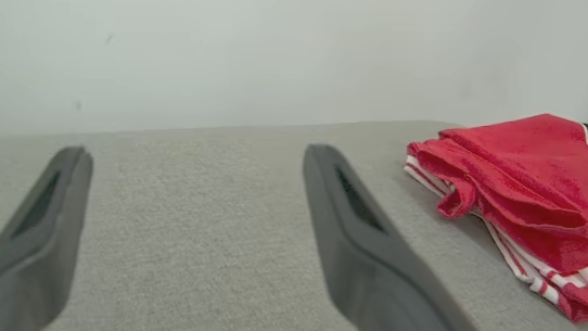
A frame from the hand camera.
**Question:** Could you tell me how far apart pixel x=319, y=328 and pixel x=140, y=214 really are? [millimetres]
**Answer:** 123 mm.

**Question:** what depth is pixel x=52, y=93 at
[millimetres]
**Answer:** 614 mm.

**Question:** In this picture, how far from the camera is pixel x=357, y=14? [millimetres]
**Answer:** 830 mm.

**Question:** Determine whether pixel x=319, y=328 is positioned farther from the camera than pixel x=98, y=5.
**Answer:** No.

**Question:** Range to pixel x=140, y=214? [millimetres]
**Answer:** 319 mm.

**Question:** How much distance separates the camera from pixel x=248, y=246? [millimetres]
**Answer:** 323 mm.

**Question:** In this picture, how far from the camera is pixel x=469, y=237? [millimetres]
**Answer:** 415 mm.

